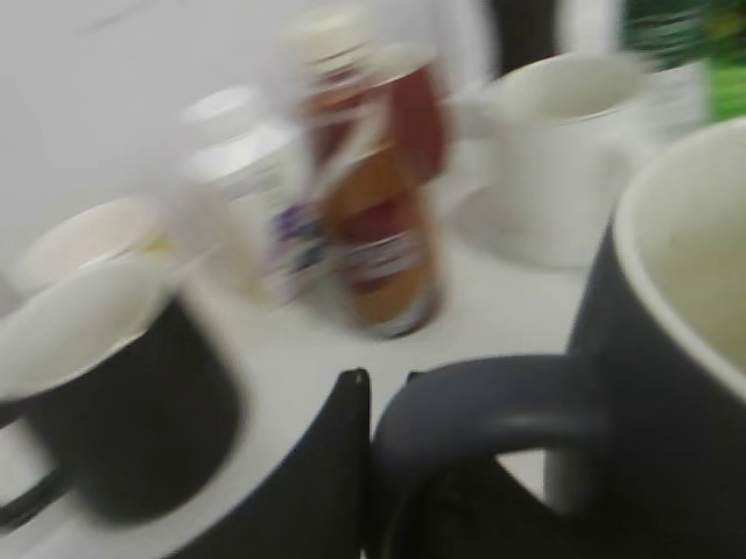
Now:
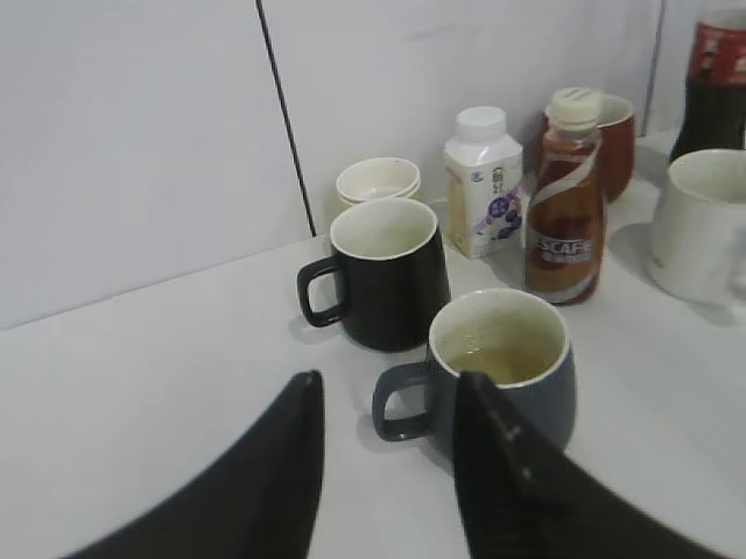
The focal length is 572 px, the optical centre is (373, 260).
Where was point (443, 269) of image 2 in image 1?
[213, 350]
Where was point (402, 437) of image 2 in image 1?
out of view
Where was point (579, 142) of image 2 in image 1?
[339, 90]
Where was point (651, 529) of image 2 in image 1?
on the gripper
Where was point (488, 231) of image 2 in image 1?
[286, 262]
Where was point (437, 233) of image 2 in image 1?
[175, 297]
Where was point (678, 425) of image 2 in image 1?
hidden
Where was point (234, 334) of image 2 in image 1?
out of view
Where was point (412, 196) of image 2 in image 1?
[144, 248]
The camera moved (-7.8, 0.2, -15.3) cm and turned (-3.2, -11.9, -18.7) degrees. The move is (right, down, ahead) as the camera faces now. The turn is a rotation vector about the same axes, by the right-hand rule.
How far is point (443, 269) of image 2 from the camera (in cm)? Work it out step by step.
Match in image 1: (213, 350)
Lens distortion: small
Corrected for the turn = (213, 350) rotated by (3.2, 11.9, 18.7) degrees = (320, 280)
Disparity in x = 320 - 443 = -123 px
Pixels from centre = 320 - 373 = -53 px
Depth = (focal length * move right - pixels from centre * move ahead) / disparity = (572 * (-7.8) - (-53) * (-15.3)) / (-123) = (-4461.6 - 810.9) / (-123) = -5272.5 / (-123) = 42.9 cm
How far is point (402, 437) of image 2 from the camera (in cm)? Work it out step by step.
Match in image 1: out of view, so can't triangulate
Estimated depth ≈ 34.9 cm
